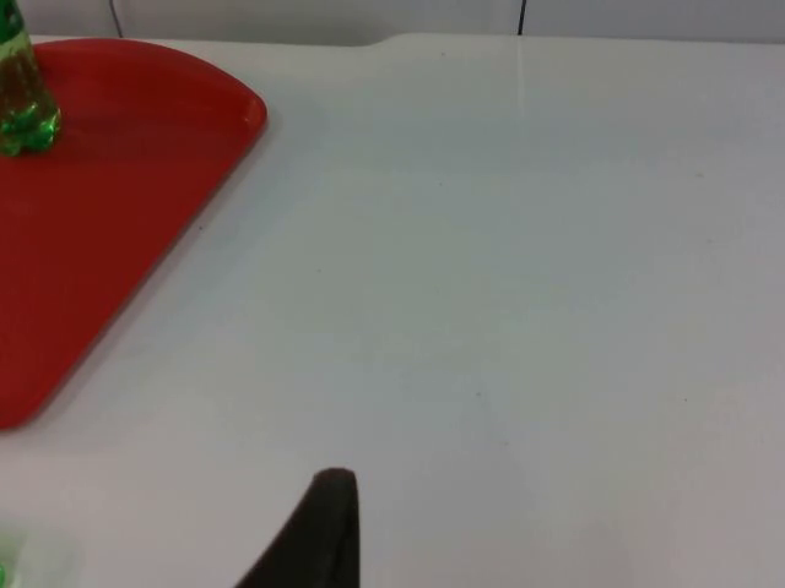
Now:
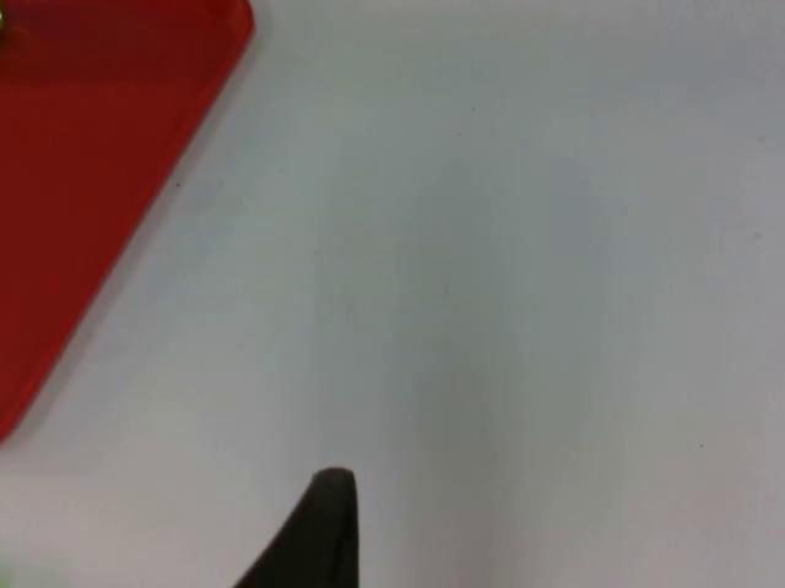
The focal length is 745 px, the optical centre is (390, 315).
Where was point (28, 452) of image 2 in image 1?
[52, 434]
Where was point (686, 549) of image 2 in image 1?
[691, 484]
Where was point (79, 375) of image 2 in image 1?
[104, 370]
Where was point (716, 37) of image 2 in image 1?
[649, 112]
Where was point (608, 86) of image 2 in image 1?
[563, 147]
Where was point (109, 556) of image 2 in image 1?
[124, 518]
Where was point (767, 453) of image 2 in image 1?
[754, 401]
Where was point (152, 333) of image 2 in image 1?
[174, 335]
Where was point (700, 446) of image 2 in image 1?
[690, 398]
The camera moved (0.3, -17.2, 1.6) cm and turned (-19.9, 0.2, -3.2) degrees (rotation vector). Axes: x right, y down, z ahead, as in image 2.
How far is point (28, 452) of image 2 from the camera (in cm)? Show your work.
Same point in image 1: (52, 434)
Lens distortion: small
With the camera's turn undone = (52, 434) rotated by (19.9, -0.2, 3.2) degrees = (47, 153)
Parallax in y = 153 - 452 = -299 px
Pixels from centre = 153 - 315 = -162 px
Depth = (focal length * move down - pixels from centre * move ahead) / parallax = (745 * (-17.2) - (-162) * 1.6) / (-299) = (-12814 - (-259.2)) / (-299) = -12554.8 / (-299) = 42.0 cm
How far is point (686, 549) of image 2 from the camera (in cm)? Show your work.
Same point in image 1: (691, 484)
Lens distortion: small
With the camera's turn undone = (691, 484) rotated by (19.9, -0.2, 3.2) degrees = (679, 238)
Parallax in y = 238 - 549 = -311 px
Pixels from centre = 238 - 315 = -77 px
Depth = (focal length * move down - pixels from centre * move ahead) / parallax = (745 * (-17.2) - (-77) * 1.6) / (-311) = (-12814 - (-123.2)) / (-311) = -12690.8 / (-311) = 40.8 cm
